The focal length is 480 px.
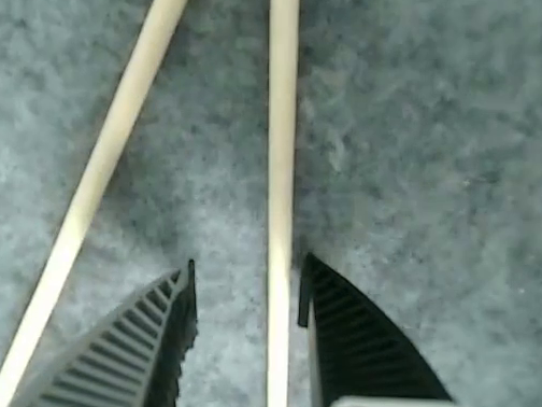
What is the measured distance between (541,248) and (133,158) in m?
0.118

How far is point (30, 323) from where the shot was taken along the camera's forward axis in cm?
14.4

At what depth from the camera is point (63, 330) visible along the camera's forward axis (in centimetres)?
14.8

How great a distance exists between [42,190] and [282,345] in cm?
8.4

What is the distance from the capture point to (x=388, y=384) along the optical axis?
3.41 inches

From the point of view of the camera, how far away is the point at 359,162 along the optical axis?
134 mm

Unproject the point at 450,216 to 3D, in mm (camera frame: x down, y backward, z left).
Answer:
(4, -140, -50)

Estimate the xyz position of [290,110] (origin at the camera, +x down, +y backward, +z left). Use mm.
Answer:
(-24, -126, -5)

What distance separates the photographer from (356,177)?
135mm

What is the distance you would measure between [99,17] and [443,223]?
4.23 inches

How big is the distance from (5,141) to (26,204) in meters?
0.018

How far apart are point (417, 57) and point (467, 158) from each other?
1.21 inches

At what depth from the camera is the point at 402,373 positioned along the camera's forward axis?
89 millimetres

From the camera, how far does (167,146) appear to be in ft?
0.430

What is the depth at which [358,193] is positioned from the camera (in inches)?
5.39

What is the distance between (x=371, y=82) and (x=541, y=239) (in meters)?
0.068

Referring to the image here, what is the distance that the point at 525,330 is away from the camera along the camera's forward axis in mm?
153

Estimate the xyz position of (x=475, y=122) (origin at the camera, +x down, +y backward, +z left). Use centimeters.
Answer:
(-2.1, -13.1, -5.4)
